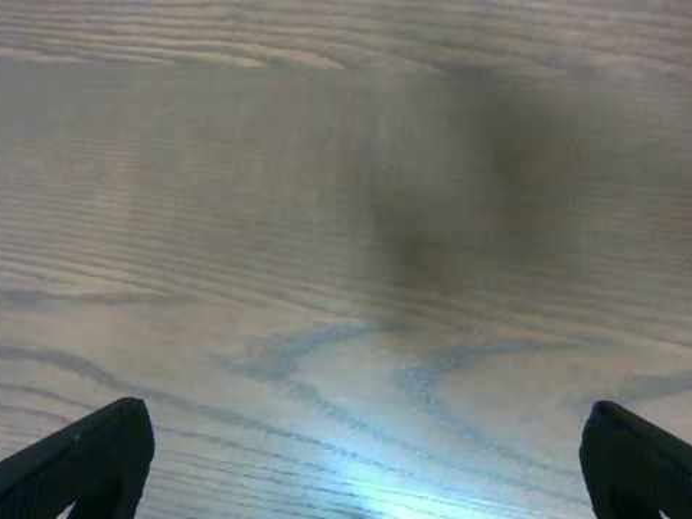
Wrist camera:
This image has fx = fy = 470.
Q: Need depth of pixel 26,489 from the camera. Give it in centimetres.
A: 6.7 centimetres
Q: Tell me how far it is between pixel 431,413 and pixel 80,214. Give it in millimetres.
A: 289 millimetres
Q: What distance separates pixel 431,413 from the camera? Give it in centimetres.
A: 28.1 centimetres
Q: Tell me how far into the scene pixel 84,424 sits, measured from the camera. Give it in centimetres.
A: 8.3 centimetres
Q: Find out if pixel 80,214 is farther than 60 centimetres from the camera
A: no
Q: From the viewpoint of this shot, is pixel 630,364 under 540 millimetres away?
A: yes
